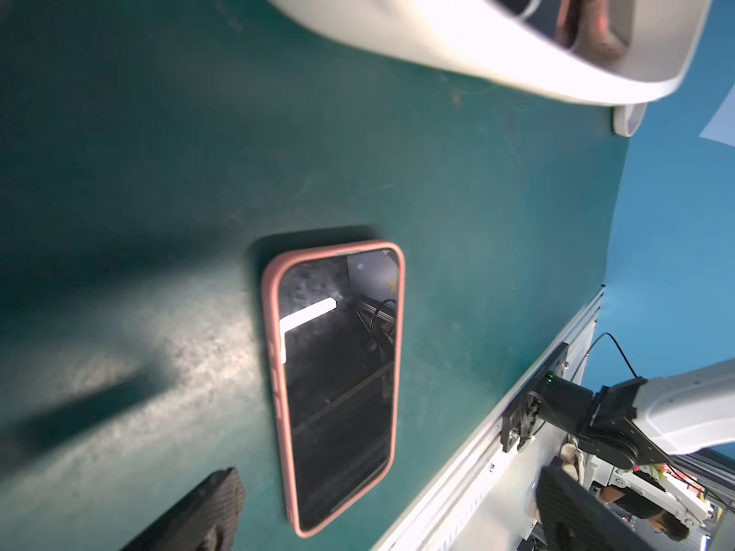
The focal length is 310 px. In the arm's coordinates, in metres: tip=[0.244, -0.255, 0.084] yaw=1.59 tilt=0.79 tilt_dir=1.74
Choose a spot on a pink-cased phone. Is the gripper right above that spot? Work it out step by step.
Pink-cased phone: pixel (284, 261)
Spot straight below the gripper: (287, 374)
Gap right in the picture: about 0.004 m
Gap up in the picture: about 0.049 m
Picture right, in the arm's axes = (cos(yaw), sin(yaw)) = (cos(1.59), sin(1.59)) = (-0.019, 1.000)
Picture up, in the arm's axes = (-sin(yaw), cos(yaw)) = (-1.000, -0.019)
Move = gap right * picture right + gap up * picture up = 0.004 * (-0.019, 1.000) + 0.049 * (-1.000, -0.019) = (-0.049, 0.003) m
Target = tip + move = (0.244, -0.255) + (-0.049, 0.003) = (0.195, -0.252) m
Distance to move = sqrt((-0.049)^2 + 0.003^2) = 0.049 m
Lined up (within 0.02 m)? 0.049 >= 0.02, so no
